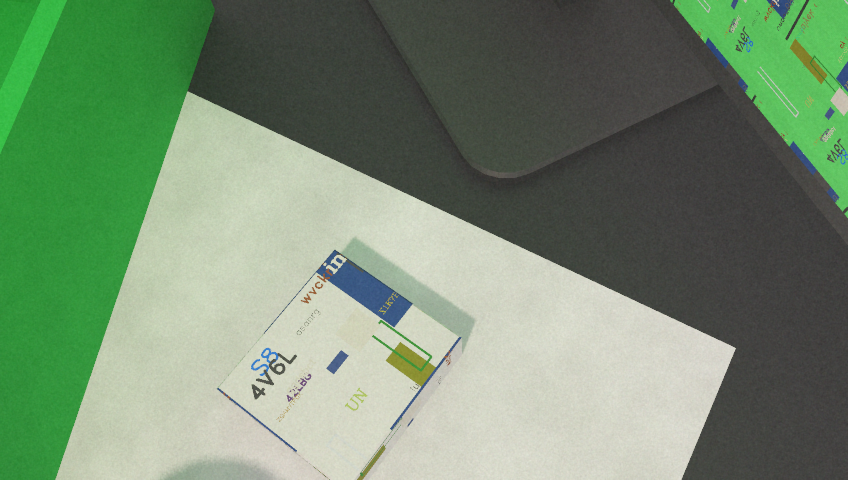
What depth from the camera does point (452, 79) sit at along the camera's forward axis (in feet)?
1.442

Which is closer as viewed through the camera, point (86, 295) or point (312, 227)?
point (86, 295)

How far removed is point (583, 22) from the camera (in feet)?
1.478

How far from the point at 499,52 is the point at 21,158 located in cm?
24.6

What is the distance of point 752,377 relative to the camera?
14.74 inches

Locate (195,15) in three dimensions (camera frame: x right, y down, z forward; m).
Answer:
(-0.127, -0.125, 0.455)

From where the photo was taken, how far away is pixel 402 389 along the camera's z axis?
35.1 cm

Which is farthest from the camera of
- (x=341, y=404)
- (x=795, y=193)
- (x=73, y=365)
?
(x=795, y=193)

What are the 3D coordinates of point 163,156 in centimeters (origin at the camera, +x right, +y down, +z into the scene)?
(-14.0, -4.5, 43.8)

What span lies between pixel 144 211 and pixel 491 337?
0.627ft

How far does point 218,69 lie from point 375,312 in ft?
0.613

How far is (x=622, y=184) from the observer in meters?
0.419

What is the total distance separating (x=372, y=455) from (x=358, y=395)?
1.03 inches

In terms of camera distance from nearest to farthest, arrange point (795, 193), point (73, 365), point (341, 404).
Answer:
point (341, 404), point (73, 365), point (795, 193)

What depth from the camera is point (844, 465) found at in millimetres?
356

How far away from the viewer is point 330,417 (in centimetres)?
34.8

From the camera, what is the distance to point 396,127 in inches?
17.35

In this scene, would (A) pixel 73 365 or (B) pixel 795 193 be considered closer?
(A) pixel 73 365

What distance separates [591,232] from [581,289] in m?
0.031

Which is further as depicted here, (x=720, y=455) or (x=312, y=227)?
(x=312, y=227)

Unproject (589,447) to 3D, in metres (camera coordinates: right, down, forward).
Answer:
(0.074, 0.093, 0.365)

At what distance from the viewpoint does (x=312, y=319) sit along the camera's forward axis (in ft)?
1.204

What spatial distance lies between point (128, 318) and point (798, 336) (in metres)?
0.321
